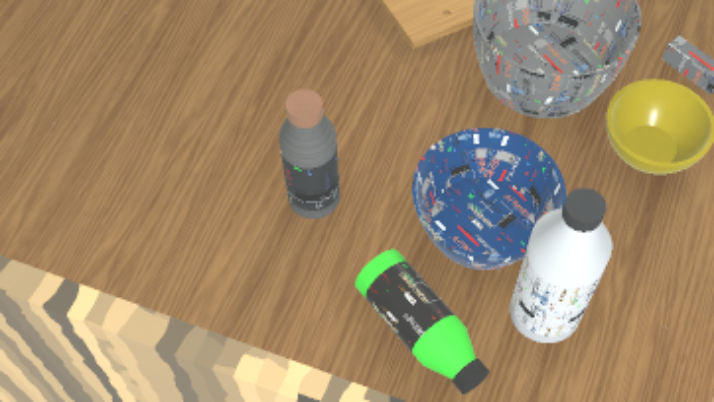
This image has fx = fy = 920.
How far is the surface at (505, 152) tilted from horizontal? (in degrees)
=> 73 deg
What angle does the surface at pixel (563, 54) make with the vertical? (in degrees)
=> 90 deg
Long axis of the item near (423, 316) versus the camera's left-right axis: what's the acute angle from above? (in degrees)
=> 53 deg
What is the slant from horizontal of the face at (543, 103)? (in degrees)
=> 76 deg
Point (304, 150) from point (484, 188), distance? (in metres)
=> 0.195 m
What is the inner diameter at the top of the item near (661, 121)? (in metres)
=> 0.093 m
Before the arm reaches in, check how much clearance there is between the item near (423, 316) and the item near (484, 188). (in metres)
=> 0.030 m
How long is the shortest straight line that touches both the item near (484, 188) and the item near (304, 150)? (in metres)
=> 0.069 m
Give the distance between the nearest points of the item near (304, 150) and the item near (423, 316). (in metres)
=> 0.084 m
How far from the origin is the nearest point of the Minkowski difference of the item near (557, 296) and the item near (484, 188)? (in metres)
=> 0.006 m
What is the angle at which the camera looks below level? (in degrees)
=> 58 deg
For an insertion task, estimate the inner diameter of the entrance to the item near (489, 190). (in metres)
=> 0.130 m
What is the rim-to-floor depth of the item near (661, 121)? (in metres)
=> 0.039 m
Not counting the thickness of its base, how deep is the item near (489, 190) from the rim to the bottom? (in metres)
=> 0.053 m
